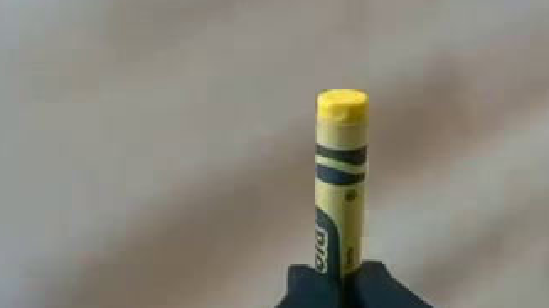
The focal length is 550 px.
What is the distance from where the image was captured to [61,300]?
0.191 meters

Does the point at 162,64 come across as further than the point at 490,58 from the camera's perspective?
No

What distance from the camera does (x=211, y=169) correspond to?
0.212m

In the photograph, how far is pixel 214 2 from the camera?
0.228m

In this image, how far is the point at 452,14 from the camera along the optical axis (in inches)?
9.72

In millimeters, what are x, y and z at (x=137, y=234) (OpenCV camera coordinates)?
(-51, 30, 201)

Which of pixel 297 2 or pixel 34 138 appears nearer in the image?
pixel 34 138

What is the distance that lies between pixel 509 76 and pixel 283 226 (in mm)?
124

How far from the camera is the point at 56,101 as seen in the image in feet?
0.682

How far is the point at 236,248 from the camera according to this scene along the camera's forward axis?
0.676ft

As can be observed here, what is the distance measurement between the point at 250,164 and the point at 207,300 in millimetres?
55

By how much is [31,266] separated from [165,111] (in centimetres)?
7.4

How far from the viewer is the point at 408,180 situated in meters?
0.224

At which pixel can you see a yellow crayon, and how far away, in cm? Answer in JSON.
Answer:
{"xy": [339, 165], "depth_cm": 9.3}

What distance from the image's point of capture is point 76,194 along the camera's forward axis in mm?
201

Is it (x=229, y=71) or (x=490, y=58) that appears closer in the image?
(x=229, y=71)

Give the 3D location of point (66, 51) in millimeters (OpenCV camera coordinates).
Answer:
(-79, -39, 213)

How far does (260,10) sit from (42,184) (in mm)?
109
